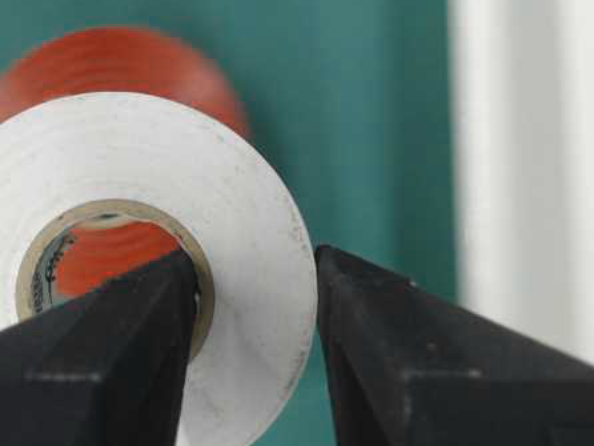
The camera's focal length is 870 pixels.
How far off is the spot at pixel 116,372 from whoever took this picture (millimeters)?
97 millimeters
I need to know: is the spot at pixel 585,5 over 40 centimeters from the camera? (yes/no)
no
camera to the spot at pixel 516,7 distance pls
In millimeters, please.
260 millimeters
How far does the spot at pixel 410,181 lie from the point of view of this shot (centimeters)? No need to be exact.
25 centimeters
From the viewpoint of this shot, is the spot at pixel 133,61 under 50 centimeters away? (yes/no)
yes
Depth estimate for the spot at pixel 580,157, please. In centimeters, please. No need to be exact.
25 centimeters
